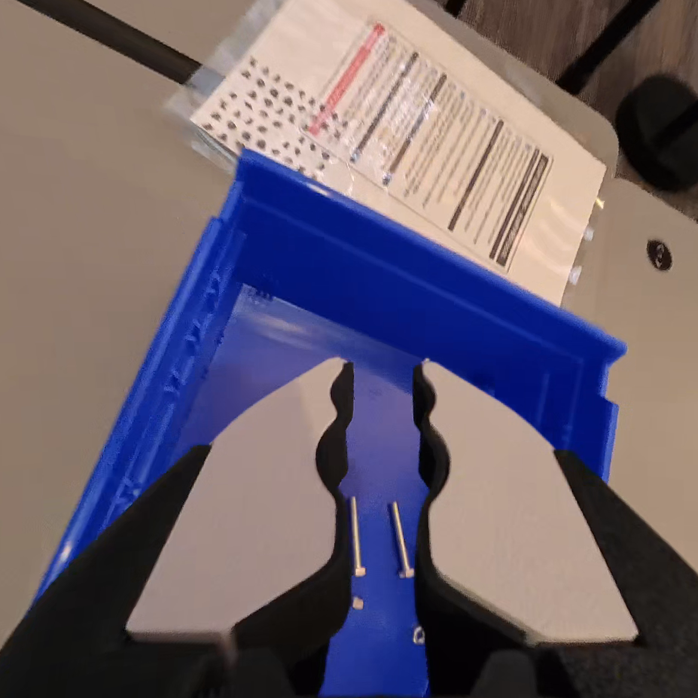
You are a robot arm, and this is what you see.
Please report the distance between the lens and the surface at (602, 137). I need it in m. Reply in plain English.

Roughly 0.443 m from the viewpoint.

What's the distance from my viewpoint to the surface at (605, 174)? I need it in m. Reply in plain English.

Approximately 0.432 m.

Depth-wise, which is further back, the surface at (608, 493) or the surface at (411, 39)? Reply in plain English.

It's the surface at (411, 39).

